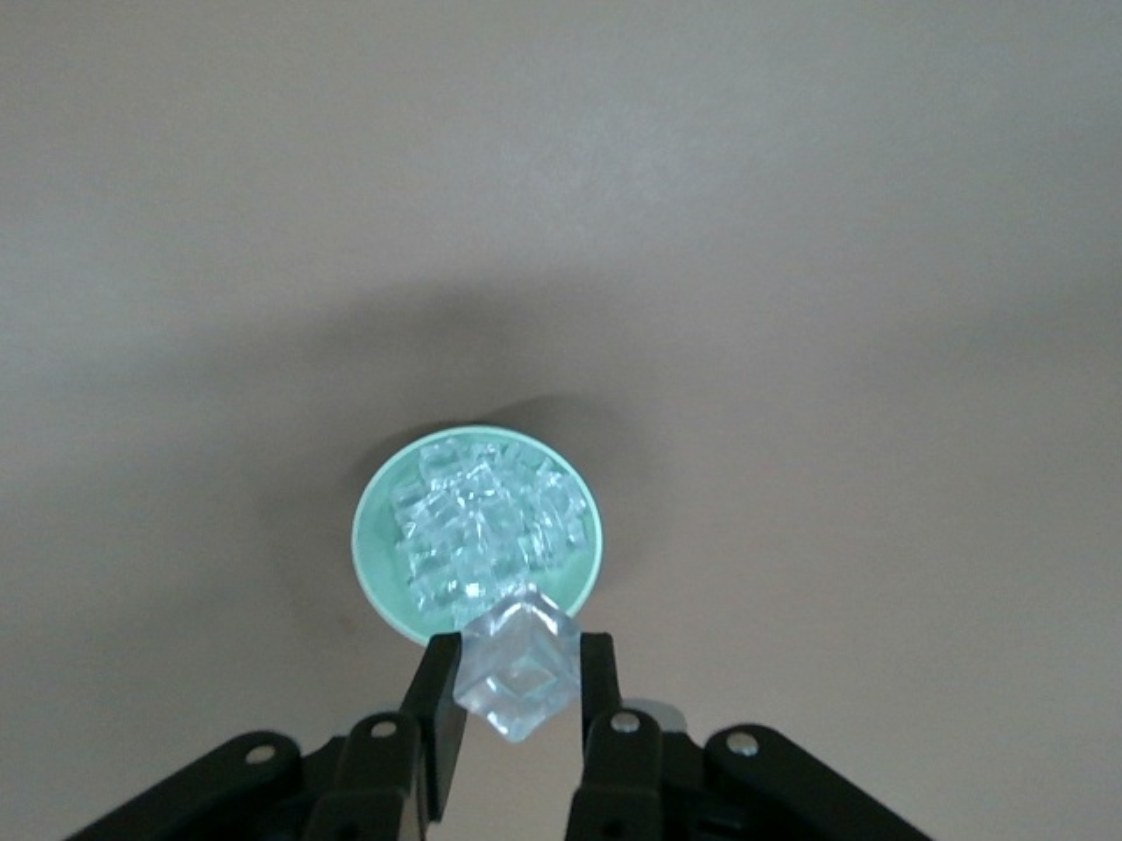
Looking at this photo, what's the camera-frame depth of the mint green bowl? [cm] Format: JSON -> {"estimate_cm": 37.4}
